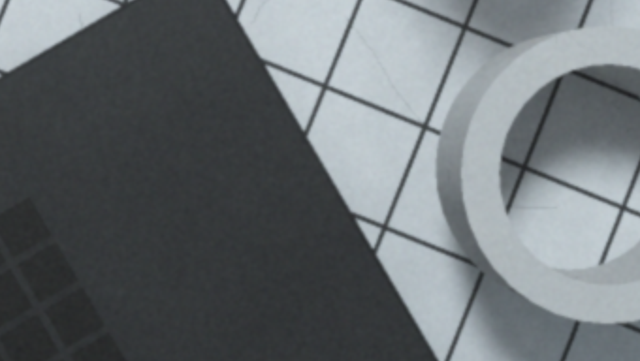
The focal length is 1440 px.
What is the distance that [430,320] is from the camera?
0.546 metres

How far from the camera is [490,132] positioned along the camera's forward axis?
0.496 m

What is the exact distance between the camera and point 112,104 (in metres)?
0.518

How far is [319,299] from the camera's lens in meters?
0.529

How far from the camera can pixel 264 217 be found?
0.526 metres
